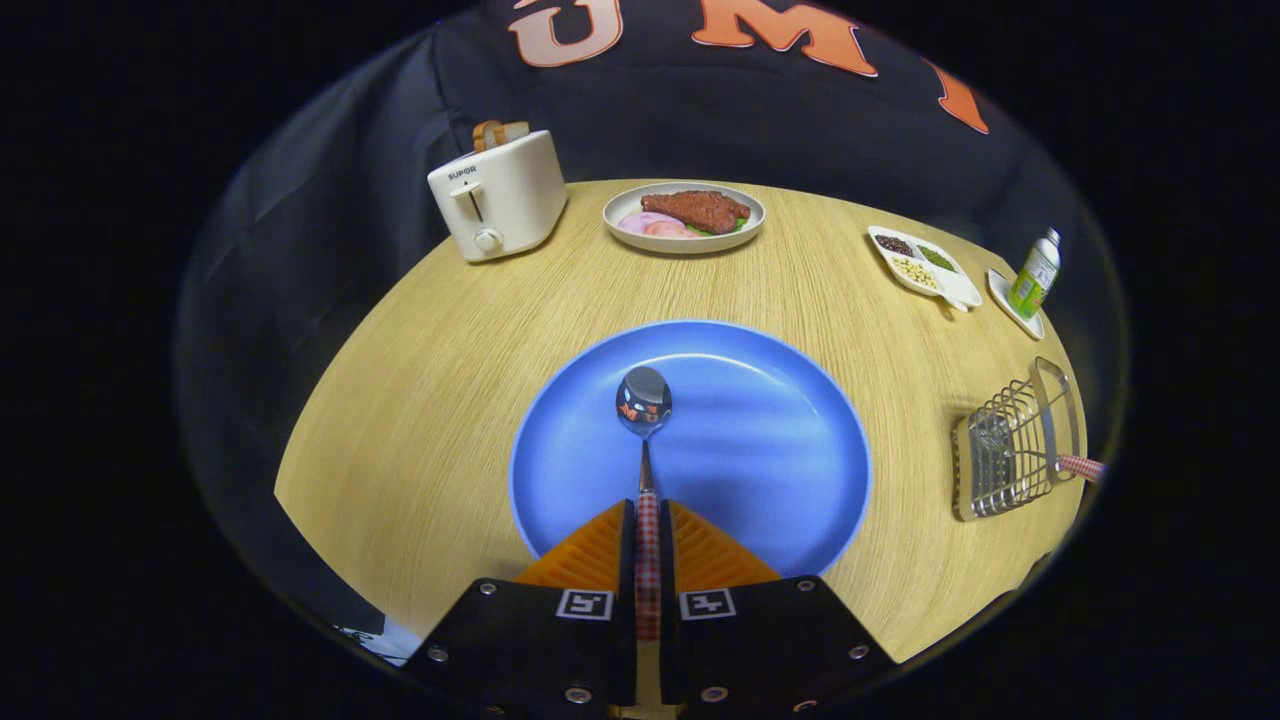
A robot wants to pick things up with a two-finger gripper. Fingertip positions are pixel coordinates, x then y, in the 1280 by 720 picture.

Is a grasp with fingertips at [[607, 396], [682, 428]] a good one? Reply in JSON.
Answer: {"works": true}

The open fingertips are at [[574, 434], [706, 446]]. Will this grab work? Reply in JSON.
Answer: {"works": false, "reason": "slips"}

